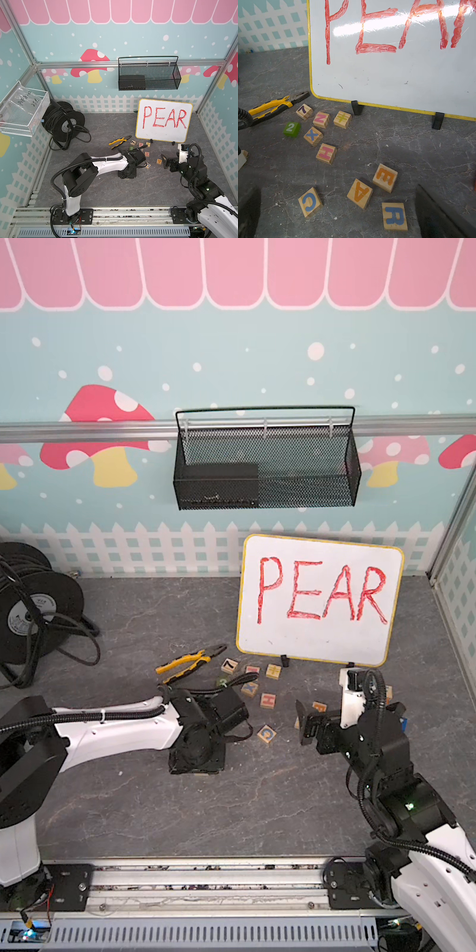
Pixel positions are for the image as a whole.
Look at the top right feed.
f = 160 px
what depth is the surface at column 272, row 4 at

I'd estimate 52.7cm.

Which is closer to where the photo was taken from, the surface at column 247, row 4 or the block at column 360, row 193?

The block at column 360, row 193 is closest.

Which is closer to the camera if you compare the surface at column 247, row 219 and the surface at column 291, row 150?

I'd say the surface at column 247, row 219.

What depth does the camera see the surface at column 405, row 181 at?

Roughly 27.1cm.

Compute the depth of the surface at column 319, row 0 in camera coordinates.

I'd estimate 31.1cm.

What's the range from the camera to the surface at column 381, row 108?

Roughly 36.1cm from the viewpoint.

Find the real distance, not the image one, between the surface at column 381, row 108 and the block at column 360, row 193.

Close to 17.6cm.

